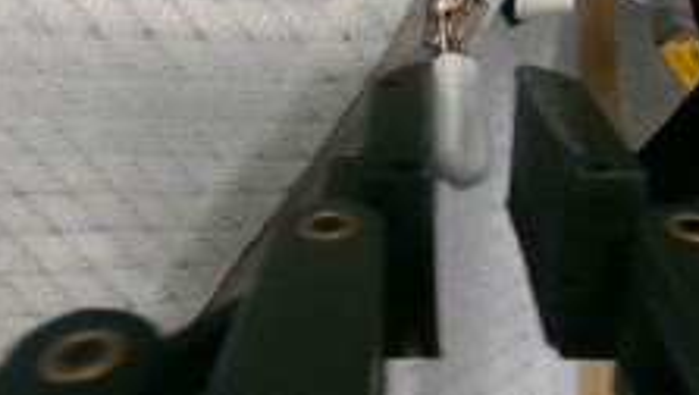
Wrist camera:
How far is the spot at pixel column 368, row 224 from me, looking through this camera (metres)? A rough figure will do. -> I'd say 0.08 metres.
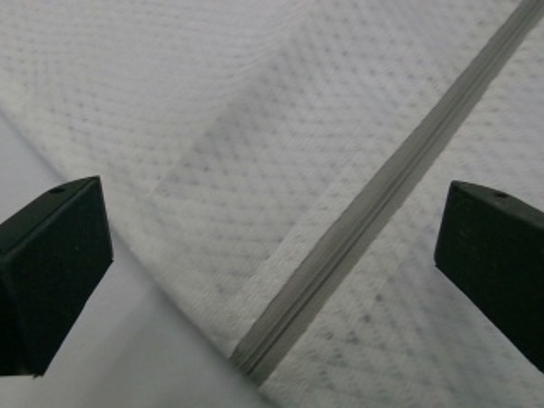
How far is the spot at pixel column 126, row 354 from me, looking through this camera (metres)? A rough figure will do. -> I'd say 0.12 metres.
